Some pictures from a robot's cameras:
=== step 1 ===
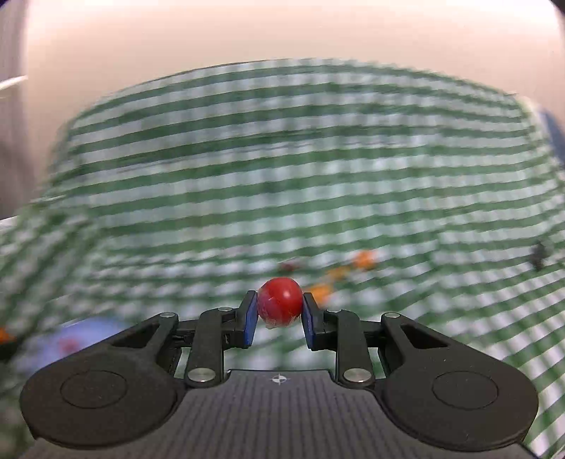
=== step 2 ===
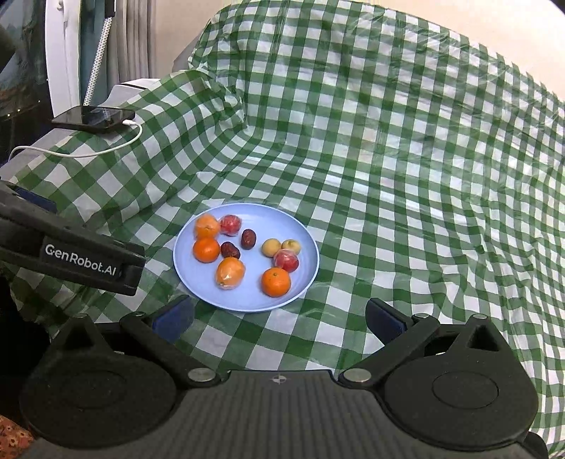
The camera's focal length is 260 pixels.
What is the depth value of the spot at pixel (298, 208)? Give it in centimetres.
46.1 centimetres
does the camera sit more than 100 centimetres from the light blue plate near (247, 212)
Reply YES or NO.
NO
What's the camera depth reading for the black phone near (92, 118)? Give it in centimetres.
29.9 centimetres
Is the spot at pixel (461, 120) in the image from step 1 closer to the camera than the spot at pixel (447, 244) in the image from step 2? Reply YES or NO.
NO
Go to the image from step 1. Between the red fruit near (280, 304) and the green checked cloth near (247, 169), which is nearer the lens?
The red fruit
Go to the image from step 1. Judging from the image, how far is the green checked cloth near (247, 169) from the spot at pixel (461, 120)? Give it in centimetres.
60.6 centimetres
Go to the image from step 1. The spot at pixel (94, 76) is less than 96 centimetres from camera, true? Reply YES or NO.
YES
